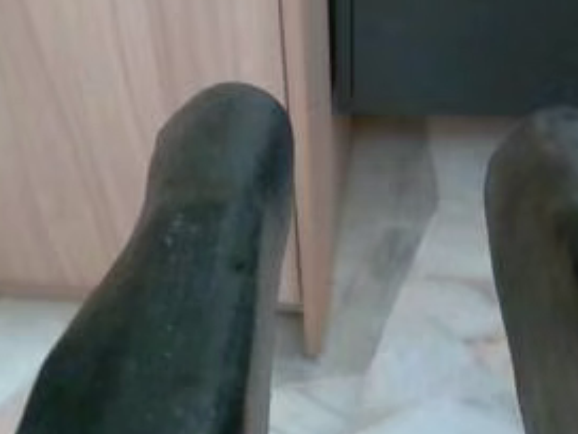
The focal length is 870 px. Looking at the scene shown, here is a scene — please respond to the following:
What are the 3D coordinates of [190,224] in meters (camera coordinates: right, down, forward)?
(-0.008, 0.000, 0.074)

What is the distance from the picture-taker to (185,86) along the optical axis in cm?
74.2

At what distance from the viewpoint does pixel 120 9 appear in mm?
694

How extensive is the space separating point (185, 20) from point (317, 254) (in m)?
0.31

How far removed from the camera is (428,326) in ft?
3.36

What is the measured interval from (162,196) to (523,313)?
0.04 m

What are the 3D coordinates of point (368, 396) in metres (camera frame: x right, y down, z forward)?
(0.087, 0.192, 0.963)

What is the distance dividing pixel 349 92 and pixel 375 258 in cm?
25.7

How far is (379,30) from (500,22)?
12.2 cm

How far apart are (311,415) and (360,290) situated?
180mm

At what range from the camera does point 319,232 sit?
91.0cm

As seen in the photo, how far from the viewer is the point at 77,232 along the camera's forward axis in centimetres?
90.6

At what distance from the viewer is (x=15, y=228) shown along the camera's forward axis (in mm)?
914

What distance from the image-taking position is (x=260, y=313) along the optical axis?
72 mm

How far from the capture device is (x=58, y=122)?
0.80m

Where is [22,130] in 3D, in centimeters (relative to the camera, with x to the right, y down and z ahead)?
(-24.7, -8.1, 81.0)

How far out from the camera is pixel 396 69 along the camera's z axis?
0.90m
